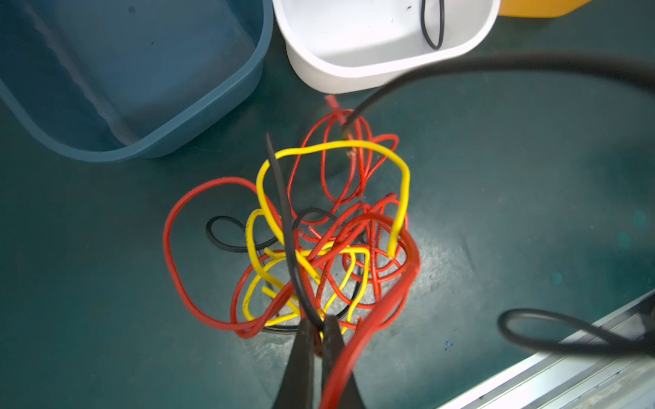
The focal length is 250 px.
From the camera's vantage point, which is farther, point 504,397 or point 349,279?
point 504,397

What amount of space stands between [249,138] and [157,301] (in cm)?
15.1

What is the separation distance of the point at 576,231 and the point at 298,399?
33.6cm

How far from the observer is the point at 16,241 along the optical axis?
0.619ft

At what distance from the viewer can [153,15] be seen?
196 millimetres

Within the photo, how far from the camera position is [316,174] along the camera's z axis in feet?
0.75

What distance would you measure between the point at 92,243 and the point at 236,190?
0.12m

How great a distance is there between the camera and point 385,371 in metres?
0.24

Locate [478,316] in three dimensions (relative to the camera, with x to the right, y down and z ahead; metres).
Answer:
(0.145, 0.100, 0.259)

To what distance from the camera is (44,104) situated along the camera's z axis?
148 millimetres

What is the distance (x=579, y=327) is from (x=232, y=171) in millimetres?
371

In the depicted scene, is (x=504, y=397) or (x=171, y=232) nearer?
(x=171, y=232)

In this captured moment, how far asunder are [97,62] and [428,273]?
0.34m

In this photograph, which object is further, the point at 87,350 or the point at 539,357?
the point at 539,357

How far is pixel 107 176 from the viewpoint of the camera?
198 mm

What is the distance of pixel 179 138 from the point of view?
173mm

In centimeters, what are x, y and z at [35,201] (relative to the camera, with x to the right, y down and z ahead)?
(-23.7, -0.2, 19.0)

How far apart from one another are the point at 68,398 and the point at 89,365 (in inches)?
1.12

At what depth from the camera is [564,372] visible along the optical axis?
0.28 meters

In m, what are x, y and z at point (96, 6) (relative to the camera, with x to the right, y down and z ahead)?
(-0.191, -0.153, 0.189)

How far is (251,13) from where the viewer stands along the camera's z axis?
18.4cm
